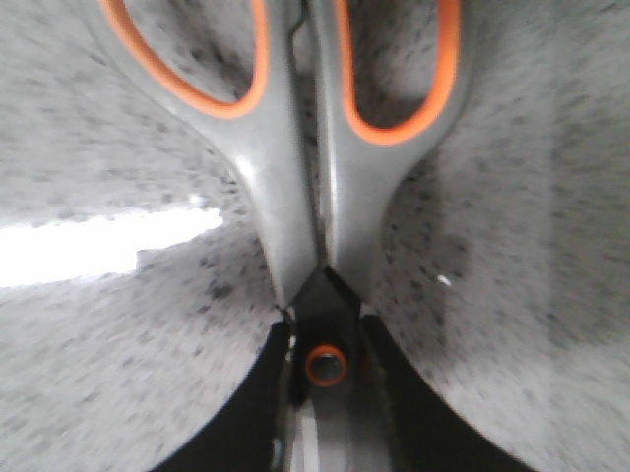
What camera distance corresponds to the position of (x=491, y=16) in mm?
124

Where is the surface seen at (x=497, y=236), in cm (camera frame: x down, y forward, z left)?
(0.3, 13.9, -5.1)

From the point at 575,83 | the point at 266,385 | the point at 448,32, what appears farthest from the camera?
the point at 575,83

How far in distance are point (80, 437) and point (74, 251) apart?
0.194ft

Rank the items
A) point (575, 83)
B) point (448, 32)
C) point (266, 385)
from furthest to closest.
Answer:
point (575, 83) > point (448, 32) > point (266, 385)

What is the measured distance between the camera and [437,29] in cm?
12.4

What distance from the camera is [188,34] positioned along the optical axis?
0.398ft

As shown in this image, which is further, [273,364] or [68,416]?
[68,416]

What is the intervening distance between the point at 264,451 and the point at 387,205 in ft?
0.194

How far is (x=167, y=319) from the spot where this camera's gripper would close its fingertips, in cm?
5.0

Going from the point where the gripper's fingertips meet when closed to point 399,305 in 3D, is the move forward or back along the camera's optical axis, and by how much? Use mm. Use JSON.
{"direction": "forward", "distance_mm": 25}

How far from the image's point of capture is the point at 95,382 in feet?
0.472

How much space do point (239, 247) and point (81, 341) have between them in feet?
0.178

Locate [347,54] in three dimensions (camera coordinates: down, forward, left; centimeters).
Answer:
(-3.6, 10.2, -0.6)

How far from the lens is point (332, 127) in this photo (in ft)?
0.338

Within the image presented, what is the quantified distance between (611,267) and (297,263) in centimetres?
9.7

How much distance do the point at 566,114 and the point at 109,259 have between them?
13.1cm

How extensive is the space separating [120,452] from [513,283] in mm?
130

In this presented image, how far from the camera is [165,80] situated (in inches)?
3.80

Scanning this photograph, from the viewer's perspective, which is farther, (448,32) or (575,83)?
(575,83)

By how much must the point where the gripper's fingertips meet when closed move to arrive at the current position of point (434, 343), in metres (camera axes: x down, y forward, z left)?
(0.004, 0.028, -0.034)

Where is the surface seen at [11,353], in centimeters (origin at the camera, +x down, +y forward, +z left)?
(3.7, 14.1, 8.9)

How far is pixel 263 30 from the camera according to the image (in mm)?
98

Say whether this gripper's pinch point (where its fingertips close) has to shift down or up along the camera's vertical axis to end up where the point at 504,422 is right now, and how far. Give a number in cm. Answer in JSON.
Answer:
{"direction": "down", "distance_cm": 3.0}

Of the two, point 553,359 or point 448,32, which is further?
point 553,359

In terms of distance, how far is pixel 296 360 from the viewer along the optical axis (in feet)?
0.334

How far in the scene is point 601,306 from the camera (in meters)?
0.145
